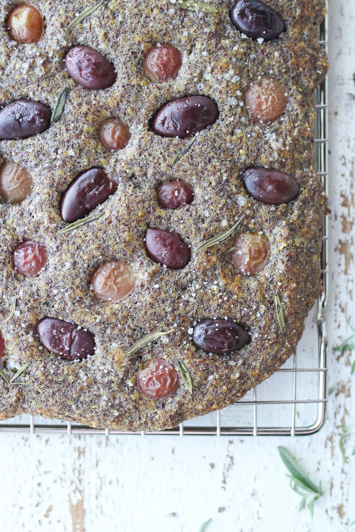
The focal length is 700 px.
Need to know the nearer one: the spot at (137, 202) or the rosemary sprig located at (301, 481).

The spot at (137, 202)

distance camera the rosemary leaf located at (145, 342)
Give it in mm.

271mm

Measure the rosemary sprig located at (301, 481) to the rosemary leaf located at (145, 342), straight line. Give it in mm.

111mm

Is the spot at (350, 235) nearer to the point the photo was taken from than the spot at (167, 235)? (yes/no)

No

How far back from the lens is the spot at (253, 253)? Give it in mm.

270mm

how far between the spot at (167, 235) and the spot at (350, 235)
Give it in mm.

105mm

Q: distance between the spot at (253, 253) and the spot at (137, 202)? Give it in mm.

48mm

